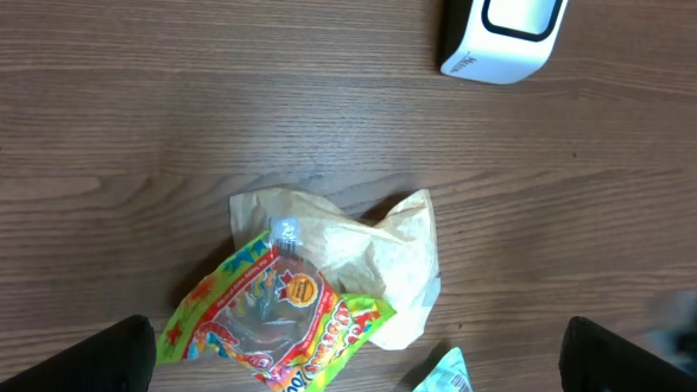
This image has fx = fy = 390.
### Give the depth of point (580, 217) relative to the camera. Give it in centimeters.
Approximately 43.7 centimeters.

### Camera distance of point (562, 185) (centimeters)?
Close to 43.0 centimeters.

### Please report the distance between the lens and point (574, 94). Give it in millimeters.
It's about 429 millimeters away.

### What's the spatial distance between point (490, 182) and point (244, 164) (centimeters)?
Around 25.3 centimeters.

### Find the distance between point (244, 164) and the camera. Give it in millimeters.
349 millimeters from the camera.

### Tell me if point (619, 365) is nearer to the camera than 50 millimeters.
no

